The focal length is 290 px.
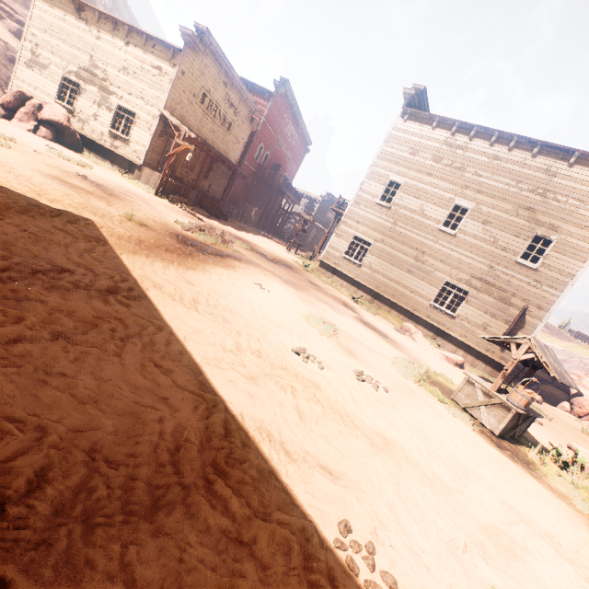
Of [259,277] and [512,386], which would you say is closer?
[259,277]

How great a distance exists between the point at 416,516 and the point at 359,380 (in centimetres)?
263

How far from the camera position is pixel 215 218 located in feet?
64.8

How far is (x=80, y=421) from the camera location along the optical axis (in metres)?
2.14

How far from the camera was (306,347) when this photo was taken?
571cm

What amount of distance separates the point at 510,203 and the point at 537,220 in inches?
56.6

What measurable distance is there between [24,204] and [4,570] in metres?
6.20

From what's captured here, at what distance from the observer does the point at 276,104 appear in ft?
88.7

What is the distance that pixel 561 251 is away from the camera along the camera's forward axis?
13.9m

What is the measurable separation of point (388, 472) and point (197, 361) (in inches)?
102

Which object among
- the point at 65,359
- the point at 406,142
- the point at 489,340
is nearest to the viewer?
the point at 65,359

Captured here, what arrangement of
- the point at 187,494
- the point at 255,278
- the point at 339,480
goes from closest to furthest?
1. the point at 187,494
2. the point at 339,480
3. the point at 255,278

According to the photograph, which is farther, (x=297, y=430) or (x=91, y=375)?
(x=297, y=430)

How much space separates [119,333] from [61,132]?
17.8 meters

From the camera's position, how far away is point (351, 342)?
7.69 meters

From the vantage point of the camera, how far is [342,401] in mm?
4398

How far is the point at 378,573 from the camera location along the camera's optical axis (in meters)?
2.19

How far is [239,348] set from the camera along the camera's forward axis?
4449 millimetres

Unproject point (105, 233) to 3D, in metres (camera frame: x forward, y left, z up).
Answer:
(6.12, 3.93, 1.27)

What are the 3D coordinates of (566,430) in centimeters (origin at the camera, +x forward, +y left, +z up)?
(1196, -1105, -551)

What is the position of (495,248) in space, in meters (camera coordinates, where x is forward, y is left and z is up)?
(15.12, -10.32, 2.34)

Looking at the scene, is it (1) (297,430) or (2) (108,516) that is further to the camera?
(1) (297,430)

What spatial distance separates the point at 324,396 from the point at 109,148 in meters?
19.3
